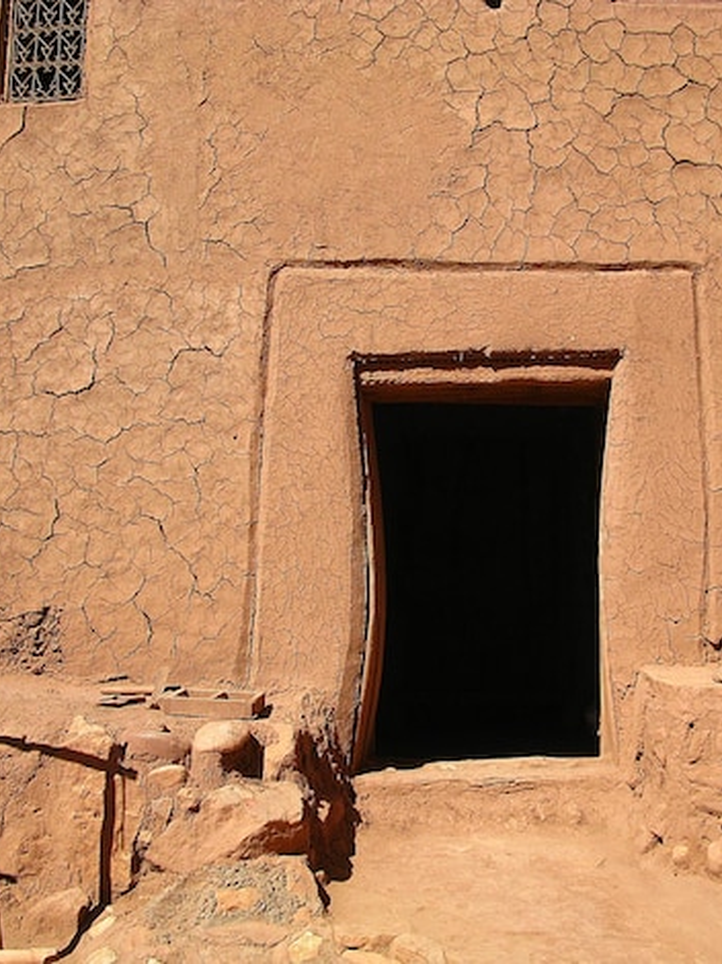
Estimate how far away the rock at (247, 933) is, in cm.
287.7
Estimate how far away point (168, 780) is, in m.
3.375
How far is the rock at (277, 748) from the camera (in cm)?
353.8
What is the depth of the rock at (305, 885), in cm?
310.0
